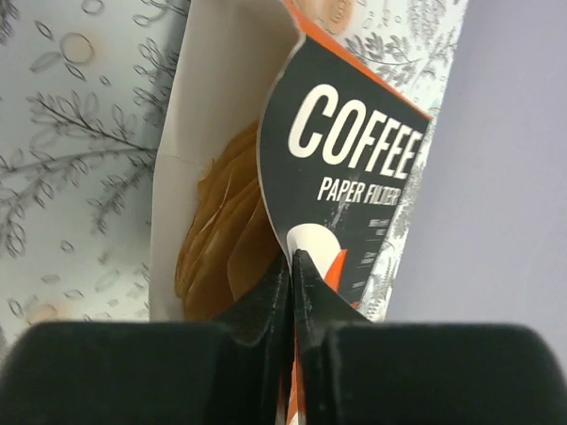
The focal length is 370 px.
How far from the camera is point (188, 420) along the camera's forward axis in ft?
0.09

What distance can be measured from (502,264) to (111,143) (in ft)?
1.38

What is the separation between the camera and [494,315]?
16.82 inches

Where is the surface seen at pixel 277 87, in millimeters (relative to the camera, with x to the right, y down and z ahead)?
(-2, -35, 104)

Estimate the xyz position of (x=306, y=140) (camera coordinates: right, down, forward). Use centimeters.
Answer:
(0.7, -2.3, 11.8)

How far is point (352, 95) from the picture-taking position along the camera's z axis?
12.5 centimetres

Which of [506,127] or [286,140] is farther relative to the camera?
[506,127]

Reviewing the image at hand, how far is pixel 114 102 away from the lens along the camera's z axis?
12.8cm

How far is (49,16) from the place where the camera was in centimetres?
10.6

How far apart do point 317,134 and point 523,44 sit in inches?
13.04

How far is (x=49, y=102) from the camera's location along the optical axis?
113 millimetres

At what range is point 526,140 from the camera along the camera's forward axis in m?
0.36

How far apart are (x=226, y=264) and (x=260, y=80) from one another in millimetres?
68

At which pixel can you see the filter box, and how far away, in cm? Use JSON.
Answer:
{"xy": [352, 163], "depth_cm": 14.0}

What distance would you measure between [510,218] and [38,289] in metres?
0.42

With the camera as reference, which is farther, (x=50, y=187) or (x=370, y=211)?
(x=370, y=211)

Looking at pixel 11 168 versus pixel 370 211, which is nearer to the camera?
pixel 11 168

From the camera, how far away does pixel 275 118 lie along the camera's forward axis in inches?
4.25
